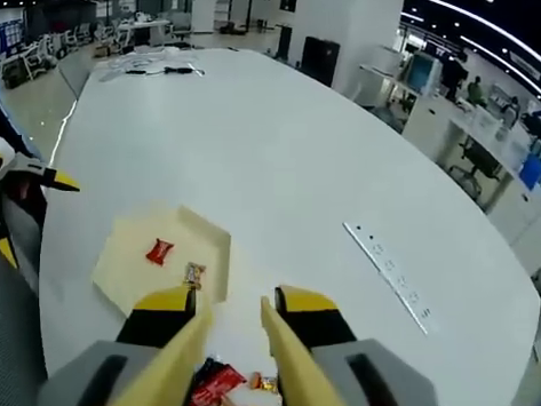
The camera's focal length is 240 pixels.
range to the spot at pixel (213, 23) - 472.1 cm
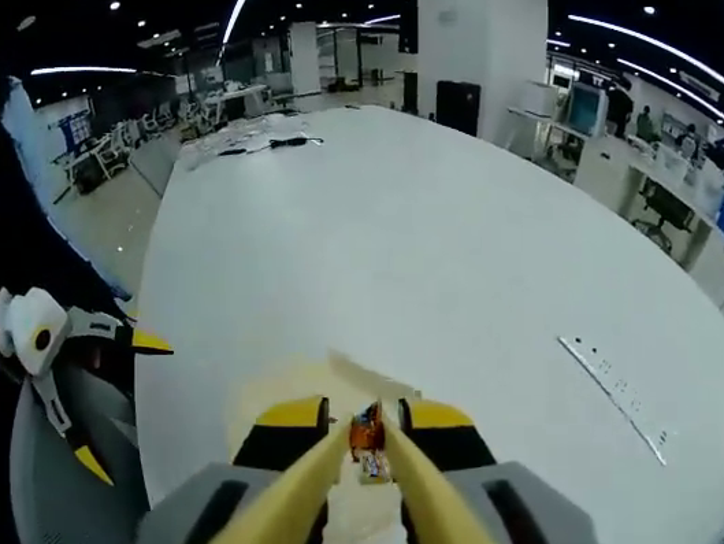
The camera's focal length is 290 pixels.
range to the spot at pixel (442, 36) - 212.7 cm
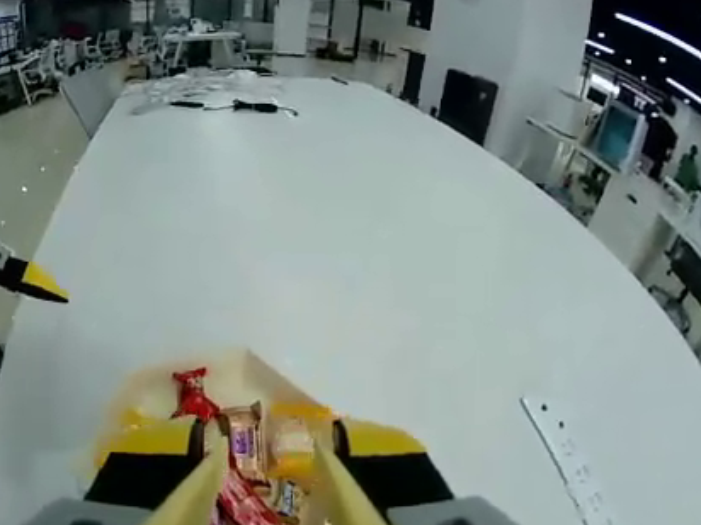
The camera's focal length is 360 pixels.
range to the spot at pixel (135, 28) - 442.1 cm
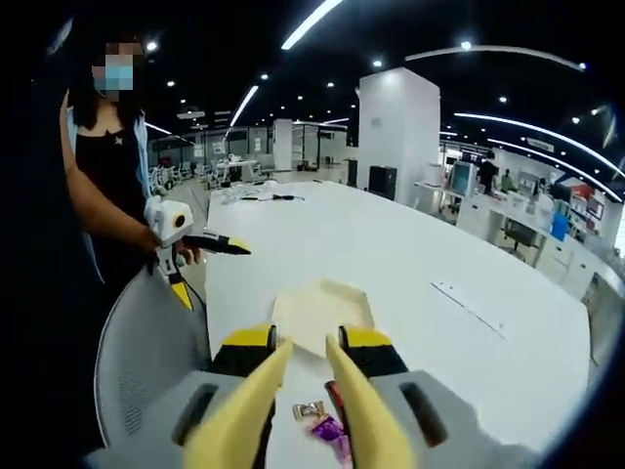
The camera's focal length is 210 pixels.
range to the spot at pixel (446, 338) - 32.9 cm
